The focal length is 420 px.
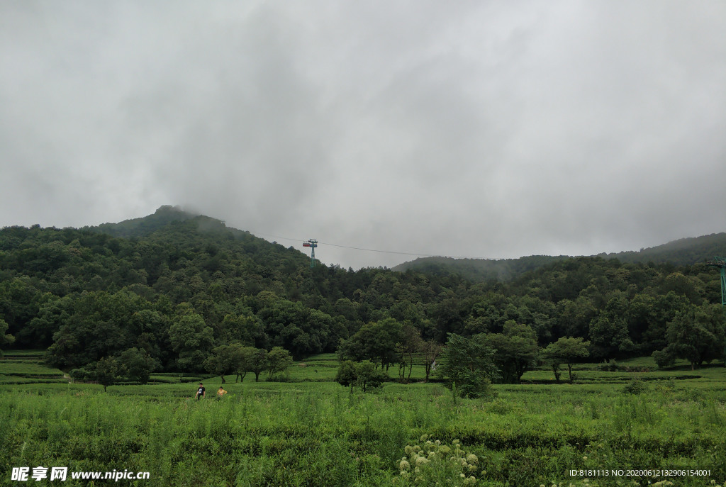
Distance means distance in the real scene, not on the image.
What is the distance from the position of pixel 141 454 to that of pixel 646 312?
73477 millimetres

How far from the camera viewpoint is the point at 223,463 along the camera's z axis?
26.2 ft

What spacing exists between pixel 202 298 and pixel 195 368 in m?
25.3

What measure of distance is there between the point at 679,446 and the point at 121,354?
48.3m

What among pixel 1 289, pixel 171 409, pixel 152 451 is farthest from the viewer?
pixel 1 289

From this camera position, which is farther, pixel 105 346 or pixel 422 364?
pixel 422 364

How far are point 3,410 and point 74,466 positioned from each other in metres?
5.98

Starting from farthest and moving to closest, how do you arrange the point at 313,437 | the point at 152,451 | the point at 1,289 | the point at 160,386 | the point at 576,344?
the point at 1,289 → the point at 576,344 → the point at 160,386 → the point at 313,437 → the point at 152,451

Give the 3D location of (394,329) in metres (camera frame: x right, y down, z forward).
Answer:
(3.94, 10.71, 52.53)

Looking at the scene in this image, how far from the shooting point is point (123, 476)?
7027mm

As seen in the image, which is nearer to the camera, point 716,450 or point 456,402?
point 716,450

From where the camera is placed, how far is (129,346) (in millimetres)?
54156

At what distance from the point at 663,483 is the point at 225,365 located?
151 ft

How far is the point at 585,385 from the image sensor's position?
36562 mm

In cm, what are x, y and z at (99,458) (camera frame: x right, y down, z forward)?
(-491, 400, 784)

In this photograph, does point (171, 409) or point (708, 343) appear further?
point (708, 343)

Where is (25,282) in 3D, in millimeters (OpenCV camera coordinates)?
(-58546, 6758, 72938)

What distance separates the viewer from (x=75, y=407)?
11492 mm

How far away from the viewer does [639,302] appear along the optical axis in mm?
65562

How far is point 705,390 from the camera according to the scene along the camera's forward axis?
25.4 metres

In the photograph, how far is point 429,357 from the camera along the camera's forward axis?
159 ft

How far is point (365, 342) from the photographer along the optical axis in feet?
172

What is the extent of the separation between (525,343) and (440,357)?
14.1m
